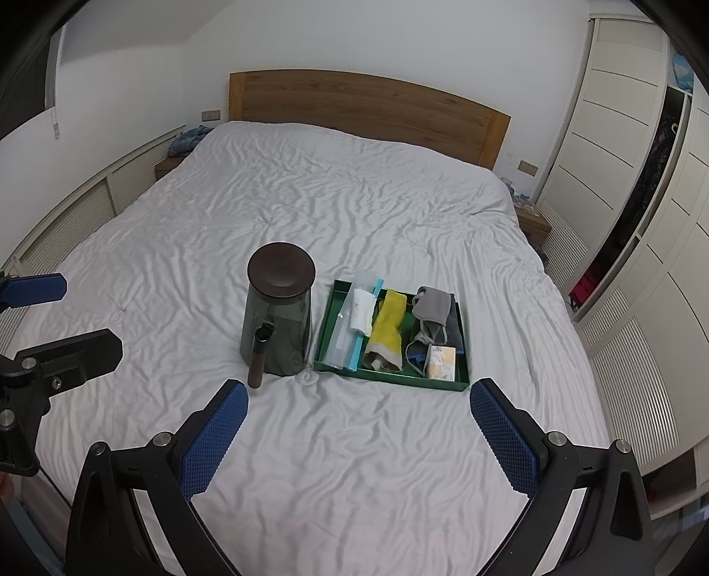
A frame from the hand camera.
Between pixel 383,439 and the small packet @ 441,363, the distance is 17.7 cm.
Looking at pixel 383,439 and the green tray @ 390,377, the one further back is the green tray @ 390,377.
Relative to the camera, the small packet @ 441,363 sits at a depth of 48.6 cm.
